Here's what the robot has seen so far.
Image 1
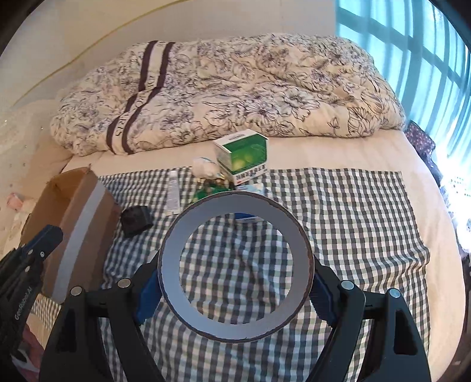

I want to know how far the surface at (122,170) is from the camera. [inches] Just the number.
20.1
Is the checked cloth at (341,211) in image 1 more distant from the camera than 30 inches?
No.
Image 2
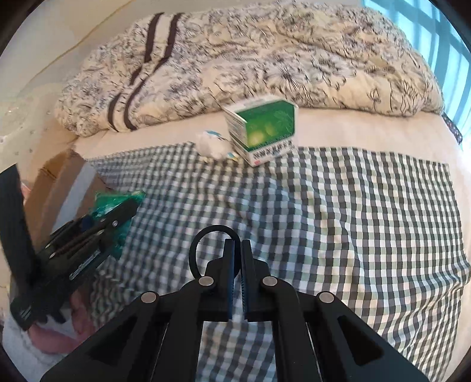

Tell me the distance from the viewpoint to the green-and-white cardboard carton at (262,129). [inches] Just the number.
9.4
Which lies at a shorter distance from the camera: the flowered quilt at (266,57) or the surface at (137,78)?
flowered quilt at (266,57)
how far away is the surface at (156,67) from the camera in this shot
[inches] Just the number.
20.7
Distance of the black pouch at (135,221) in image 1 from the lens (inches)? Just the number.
13.2
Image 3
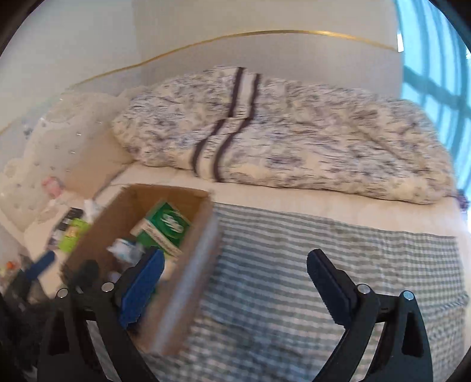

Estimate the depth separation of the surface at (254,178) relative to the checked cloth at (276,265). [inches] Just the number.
8.1
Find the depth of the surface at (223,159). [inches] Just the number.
23.4
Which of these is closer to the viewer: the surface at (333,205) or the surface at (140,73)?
surface at (333,205)
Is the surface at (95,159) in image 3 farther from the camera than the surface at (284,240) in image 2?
Yes.
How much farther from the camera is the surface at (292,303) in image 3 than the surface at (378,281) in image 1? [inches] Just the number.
2.8
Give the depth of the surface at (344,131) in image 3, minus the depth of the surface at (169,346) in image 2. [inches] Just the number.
22.8
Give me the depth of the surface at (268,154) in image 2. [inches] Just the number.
10.6
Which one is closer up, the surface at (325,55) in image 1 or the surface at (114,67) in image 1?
surface at (325,55) in image 1
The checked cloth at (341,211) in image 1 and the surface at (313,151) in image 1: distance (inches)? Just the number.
6.9
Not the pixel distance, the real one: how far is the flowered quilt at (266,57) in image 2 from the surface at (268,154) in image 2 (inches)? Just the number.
11.6
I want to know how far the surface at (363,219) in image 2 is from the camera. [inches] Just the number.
8.0
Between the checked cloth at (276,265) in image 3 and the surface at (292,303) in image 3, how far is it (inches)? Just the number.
3.5
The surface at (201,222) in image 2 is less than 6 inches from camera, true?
No.
